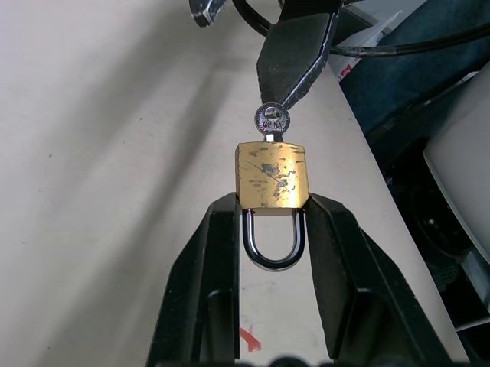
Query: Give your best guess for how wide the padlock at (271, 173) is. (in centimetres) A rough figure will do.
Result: ~2 centimetres
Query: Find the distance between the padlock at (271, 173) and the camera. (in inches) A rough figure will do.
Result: ~4 inches
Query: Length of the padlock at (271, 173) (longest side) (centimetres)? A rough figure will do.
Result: ~5 centimetres
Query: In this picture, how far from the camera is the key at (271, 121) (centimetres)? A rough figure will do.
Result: ~10 centimetres
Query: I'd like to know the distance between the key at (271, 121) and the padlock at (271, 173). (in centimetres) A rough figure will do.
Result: ~2 centimetres
